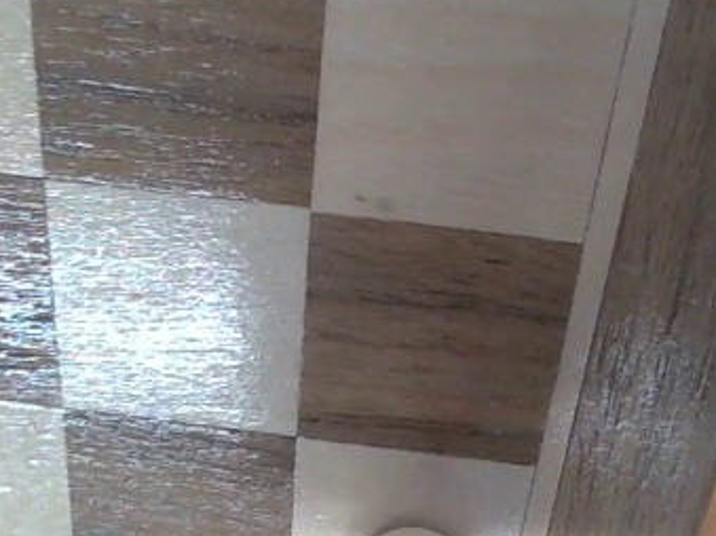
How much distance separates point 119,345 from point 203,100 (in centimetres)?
3.2

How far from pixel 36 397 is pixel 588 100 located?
0.08m

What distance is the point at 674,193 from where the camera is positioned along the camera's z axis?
0.09 m

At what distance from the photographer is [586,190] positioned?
9.1 centimetres

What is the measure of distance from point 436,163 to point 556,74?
0.01 meters

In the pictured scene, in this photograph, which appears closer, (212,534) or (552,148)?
(552,148)

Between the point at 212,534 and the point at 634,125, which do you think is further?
the point at 212,534

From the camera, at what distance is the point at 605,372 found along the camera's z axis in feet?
0.32

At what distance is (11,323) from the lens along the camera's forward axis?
103 millimetres

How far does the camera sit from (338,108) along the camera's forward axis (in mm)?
91

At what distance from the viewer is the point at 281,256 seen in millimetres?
97

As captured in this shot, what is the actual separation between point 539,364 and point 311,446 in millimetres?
31

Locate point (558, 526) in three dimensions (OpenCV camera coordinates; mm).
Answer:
(27, 34, 105)

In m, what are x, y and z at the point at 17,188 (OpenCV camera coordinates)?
(-0.039, -0.009, 0.097)

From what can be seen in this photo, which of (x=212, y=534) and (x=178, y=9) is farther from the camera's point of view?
(x=212, y=534)

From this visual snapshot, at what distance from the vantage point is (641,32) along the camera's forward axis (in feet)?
0.28

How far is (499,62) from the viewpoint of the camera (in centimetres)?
8.7

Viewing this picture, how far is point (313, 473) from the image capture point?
106mm

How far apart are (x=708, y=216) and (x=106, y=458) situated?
8.0 cm

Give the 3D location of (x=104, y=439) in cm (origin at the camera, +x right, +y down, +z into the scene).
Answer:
(-3.3, 2.3, 10.8)
